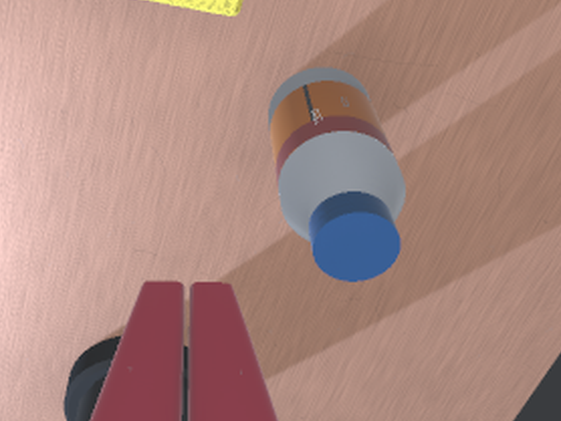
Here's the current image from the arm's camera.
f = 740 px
**Question:** How far is the spot at pixel (414, 129) from me, looking through this camera, in millimeters? Roughly is fine.
**Answer:** 358 mm

**Question:** Find the distance between the spot at pixel (410, 89) and the bottle seen at (335, 172). Answer in millimeters. Roughly is fine.
**Answer:** 93 mm

**Question:** If I drew a straight line from the spot at pixel (487, 387) to the spot at pixel (15, 252), how long would it be, in millimeters? Roughly is fine.
**Answer:** 280 mm

**Question:** The spot at pixel (109, 305) is further than the bottle seen at (335, 172) by how much, in millimeters? Roughly is fine.
**Answer:** 134 mm

**Question:** Let me know the depth of the spot at pixel (410, 89). Answer in millimeters. Roughly is fine.
**Answer:** 346 mm

**Question:** Along the viewing direction, how far away is the spot at pixel (15, 252), in millimeters? Roughly is fine.
**Answer:** 382 mm

**Question:** Depth estimate for the spot at pixel (257, 291), please. Answer in millimeters. Roughly is fine.
**Answer:** 408 mm

**Question:** I need the actual distance from the spot at pixel (414, 129) to the spot at pixel (148, 178), not the on-screen one. Answer in millimeters. Roughly is fine.
**Answer:** 129 mm

